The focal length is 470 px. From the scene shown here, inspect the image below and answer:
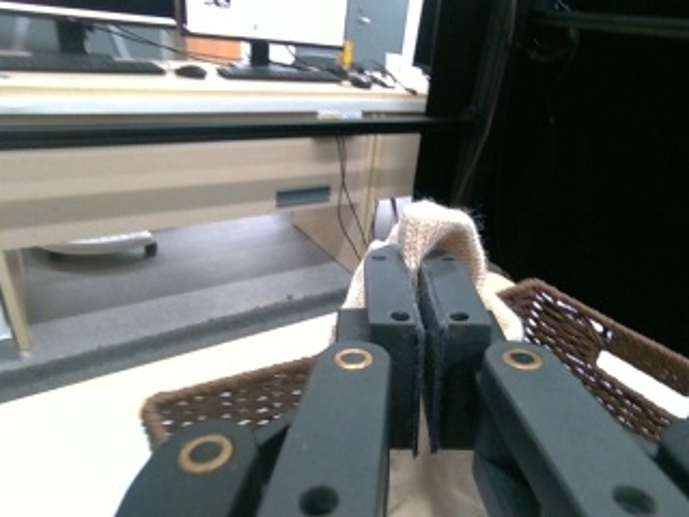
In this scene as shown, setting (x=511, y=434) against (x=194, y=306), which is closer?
(x=511, y=434)

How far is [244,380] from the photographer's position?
315mm

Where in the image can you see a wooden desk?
(162, 162)

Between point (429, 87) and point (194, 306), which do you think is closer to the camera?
point (429, 87)

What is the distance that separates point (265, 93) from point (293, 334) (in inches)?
40.65

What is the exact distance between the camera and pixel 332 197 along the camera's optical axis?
176.2 cm

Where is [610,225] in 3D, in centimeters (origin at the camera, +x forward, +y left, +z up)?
(131.5, -76.6, 9.6)

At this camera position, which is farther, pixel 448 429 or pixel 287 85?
pixel 287 85

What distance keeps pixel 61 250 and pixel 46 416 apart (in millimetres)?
1595

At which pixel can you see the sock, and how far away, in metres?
(438, 227), 0.115 metres

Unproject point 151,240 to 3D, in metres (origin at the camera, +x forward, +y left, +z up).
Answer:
(1.946, 0.791, 0.075)

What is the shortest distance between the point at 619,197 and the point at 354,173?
88.7 centimetres

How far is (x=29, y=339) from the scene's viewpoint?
1.43 meters

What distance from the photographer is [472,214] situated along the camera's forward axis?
164.1 cm

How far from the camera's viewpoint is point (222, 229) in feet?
7.38

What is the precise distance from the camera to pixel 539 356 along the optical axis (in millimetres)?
71

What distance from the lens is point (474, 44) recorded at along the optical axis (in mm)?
1419

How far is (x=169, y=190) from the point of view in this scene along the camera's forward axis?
143.5cm

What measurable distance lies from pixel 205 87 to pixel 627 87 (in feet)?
3.85
